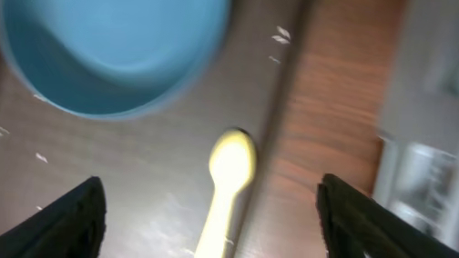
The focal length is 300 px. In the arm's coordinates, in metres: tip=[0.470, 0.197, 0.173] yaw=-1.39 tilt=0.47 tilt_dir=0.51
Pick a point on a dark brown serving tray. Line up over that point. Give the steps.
Dark brown serving tray: at (37, 149)
Spot straight below the gripper: (239, 135)
Error right in the image ≈ -0.208 m
Error up in the image ≈ -0.020 m
Image right, in the arm's axes = (cos(yaw), sin(yaw)) = (cos(-1.39), sin(-1.39)) = (0.180, -0.984)
Image up, in the arm's axes = (-sin(yaw), cos(yaw)) = (0.984, 0.180)
Move = error right * image right + error up * image up = -0.208 * (0.180, -0.984) + (-0.020) * (0.984, 0.180) = (-0.057, 0.201) m
New position = tip + move = (0.470, 0.197) + (-0.057, 0.201) = (0.413, 0.398) m
Distance to move = sqrt((-0.057)^2 + 0.201^2) = 0.209 m
Lined up before moving (within 0.02 m)? 0.209 >= 0.02, so no
